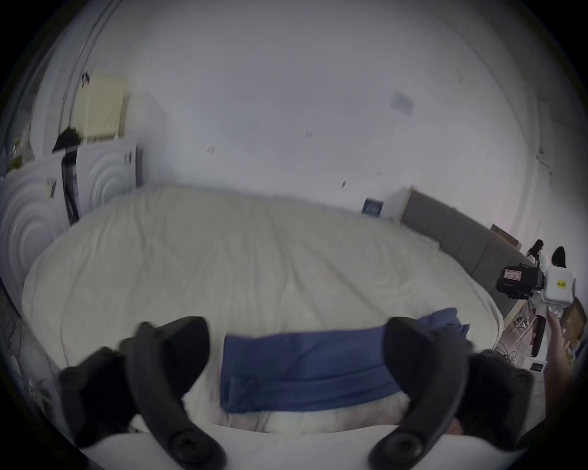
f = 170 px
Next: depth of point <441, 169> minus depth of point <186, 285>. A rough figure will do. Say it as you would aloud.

Eight hundred fifty-seven millimetres

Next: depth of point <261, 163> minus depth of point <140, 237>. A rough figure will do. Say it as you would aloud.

Six hundred seventy-six millimetres

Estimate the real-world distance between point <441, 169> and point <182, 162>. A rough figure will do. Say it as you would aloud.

Two thousand two hundred forty-eight millimetres

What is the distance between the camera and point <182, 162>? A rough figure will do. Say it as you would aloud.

One thousand thirty-two millimetres

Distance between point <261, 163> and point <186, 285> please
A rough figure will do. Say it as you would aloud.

Nine hundred seventy-five millimetres

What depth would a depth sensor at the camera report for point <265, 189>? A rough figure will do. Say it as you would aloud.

One thousand one hundred ninety-nine millimetres

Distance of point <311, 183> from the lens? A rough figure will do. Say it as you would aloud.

One thousand two hundred ten millimetres

